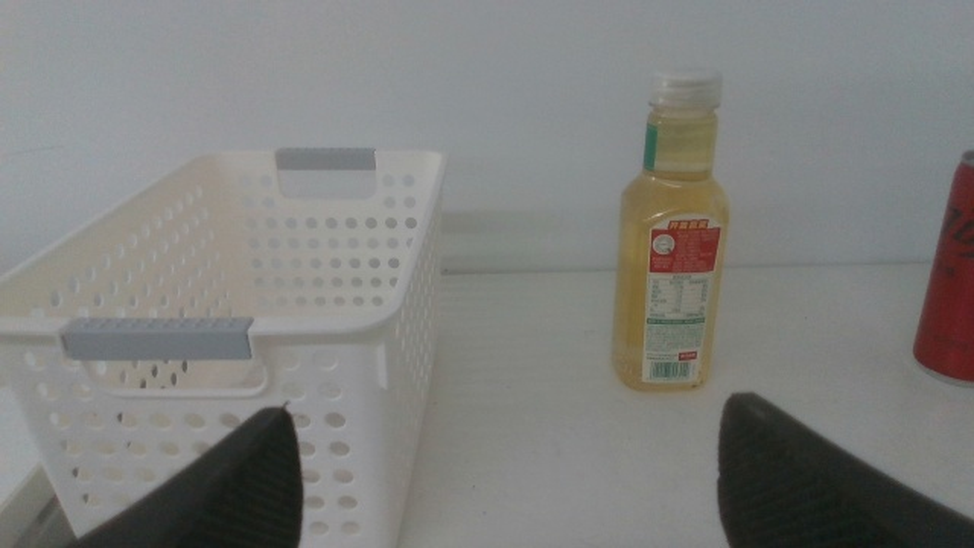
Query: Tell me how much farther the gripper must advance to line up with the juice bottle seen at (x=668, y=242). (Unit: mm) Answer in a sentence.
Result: In the gripper's forward direction, the gap from the tips to the juice bottle seen at (x=668, y=242) measures 288 millimetres.
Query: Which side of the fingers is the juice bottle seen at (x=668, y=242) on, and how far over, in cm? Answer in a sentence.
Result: With respect to the gripper tips, the lateral displacement of the juice bottle seen at (x=668, y=242) is 10.4 centimetres right.
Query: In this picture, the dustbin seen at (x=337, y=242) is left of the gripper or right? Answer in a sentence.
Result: For alignment with the dustbin seen at (x=337, y=242), the direction of travel is left.
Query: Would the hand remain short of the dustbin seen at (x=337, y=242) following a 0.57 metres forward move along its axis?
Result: nope
